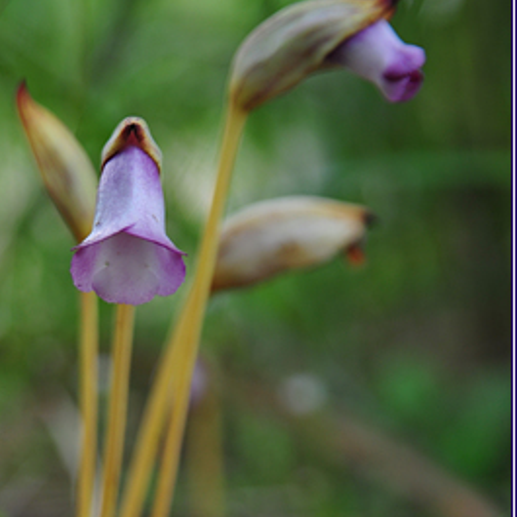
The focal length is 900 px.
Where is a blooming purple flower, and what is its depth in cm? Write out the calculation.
Position in the image: (129, 225)
Edge pixels: (127, 303), (131, 118)
Size in pixels = √((131 − 127)² + (303 − 118)²) = 185 px
True size ≈ 3.1 cm
Depth = focal length × true size / size in pixels = 900 × 3.1 / 185 = 15.1 cm
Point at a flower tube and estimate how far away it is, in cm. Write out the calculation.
Position in the image: (324, 49)
Edge pixels: (233, 61), (418, 47)
Size in pixels = √((418 − 233)² + (61 − 47)²) = 186 px
True size ≈ 3.4 cm
Depth = focal length × true size / size in pixels = 900 × 3.4 / 186 = 16.5 cm
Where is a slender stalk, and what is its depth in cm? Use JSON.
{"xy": [168, 467], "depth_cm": 18.4}
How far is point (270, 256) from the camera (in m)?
0.192
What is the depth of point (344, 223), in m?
0.196
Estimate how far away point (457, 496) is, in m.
0.328
